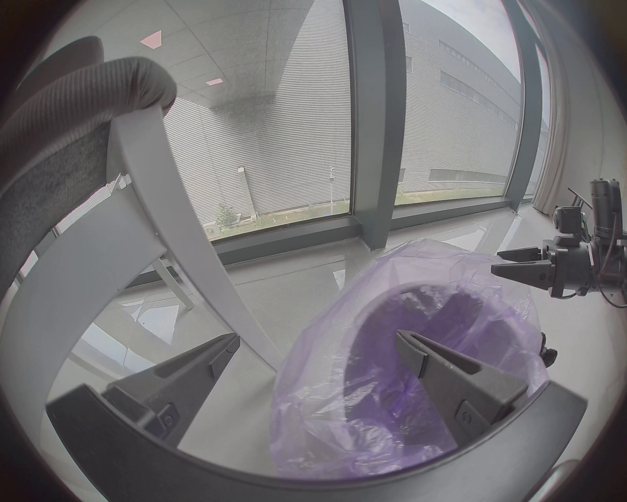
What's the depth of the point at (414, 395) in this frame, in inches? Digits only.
7
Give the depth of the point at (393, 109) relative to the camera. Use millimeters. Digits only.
305
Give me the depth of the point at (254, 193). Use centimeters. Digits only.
52
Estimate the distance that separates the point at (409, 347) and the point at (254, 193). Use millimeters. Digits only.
565
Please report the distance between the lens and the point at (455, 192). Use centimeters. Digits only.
71
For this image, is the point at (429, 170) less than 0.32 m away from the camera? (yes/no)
No
